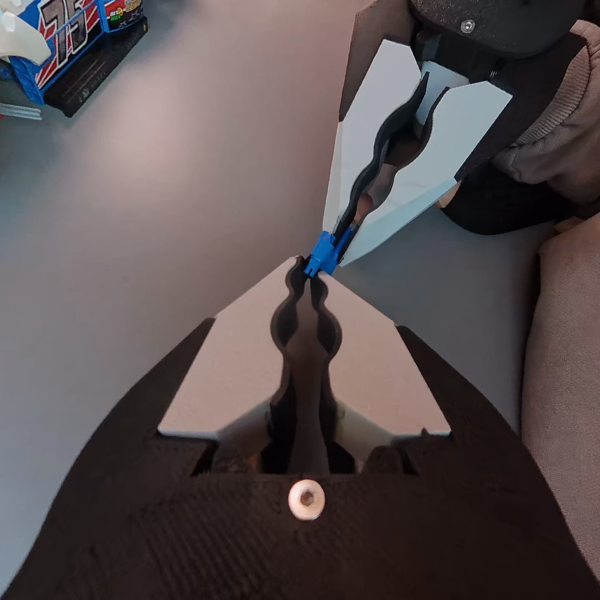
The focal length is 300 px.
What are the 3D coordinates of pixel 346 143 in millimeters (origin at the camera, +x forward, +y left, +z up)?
(141, -22, 75)

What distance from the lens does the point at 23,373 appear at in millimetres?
118

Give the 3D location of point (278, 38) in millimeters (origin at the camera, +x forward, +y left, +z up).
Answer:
(248, 17, 220)

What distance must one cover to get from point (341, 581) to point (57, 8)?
0.237m

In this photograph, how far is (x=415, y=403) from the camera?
70 mm

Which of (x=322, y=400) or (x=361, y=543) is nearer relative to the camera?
(x=361, y=543)

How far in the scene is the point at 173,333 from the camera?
0.141 metres

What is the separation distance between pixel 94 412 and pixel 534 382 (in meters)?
0.249

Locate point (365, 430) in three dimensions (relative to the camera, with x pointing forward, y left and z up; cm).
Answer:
(6.7, -1.5, -2.9)

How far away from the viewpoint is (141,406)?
7.1 cm

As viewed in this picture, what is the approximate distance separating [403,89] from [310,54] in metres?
0.171

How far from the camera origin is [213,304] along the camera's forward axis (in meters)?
0.152

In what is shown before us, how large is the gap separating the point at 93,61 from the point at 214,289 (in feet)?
0.489

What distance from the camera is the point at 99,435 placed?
0.065m

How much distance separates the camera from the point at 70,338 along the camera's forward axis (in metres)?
0.127

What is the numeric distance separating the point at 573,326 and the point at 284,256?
0.198 m

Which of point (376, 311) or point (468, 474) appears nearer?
point (468, 474)

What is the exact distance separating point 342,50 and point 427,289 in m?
0.241

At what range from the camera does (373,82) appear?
0.137 metres

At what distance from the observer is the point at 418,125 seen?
0.564ft

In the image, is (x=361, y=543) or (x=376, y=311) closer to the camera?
(x=361, y=543)
